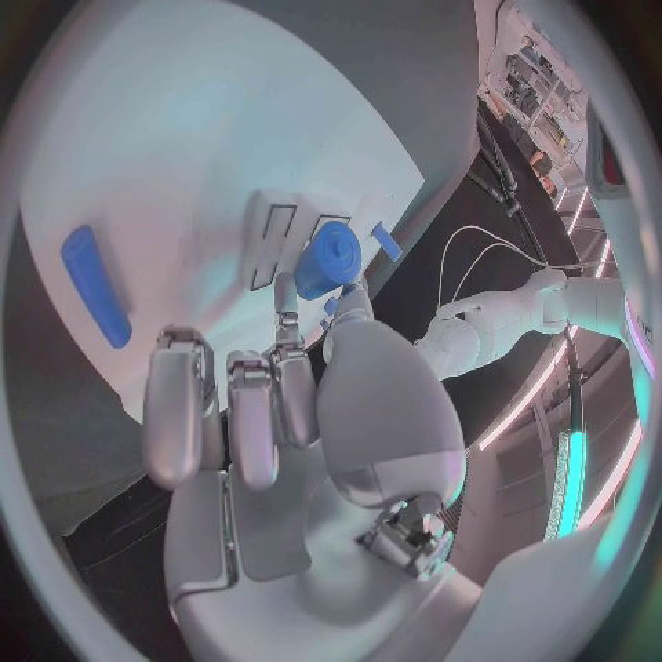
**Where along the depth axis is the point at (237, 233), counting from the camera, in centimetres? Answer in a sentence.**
The point at (237, 233) lies at roughly 9.6 centimetres from the camera.

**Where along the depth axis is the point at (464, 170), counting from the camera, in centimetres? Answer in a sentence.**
The point at (464, 170) lies at roughly 37.0 centimetres from the camera.

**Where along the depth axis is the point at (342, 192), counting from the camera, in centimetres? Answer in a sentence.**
The point at (342, 192) lies at roughly 13.5 centimetres from the camera.

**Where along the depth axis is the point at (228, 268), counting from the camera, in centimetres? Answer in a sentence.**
The point at (228, 268) lies at roughly 10.9 centimetres from the camera.

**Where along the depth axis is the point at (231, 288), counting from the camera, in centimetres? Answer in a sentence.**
The point at (231, 288) lies at roughly 12.4 centimetres from the camera.

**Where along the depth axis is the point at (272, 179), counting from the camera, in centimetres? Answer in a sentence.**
The point at (272, 179) lies at roughly 8.6 centimetres from the camera.

